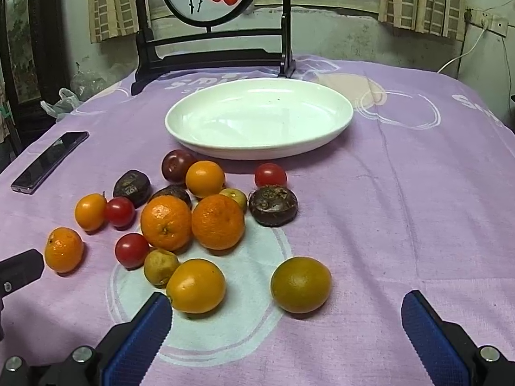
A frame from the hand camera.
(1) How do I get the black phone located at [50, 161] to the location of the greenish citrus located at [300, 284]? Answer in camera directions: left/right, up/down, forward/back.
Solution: 389 millimeters right, then 128 millimeters down, then 162 millimeters back.
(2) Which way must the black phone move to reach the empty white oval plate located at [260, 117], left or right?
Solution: Right.
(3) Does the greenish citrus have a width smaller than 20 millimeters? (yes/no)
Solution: No.
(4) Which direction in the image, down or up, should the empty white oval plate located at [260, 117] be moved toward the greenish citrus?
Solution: Down.
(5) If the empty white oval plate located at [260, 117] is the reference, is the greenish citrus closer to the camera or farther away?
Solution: Closer.
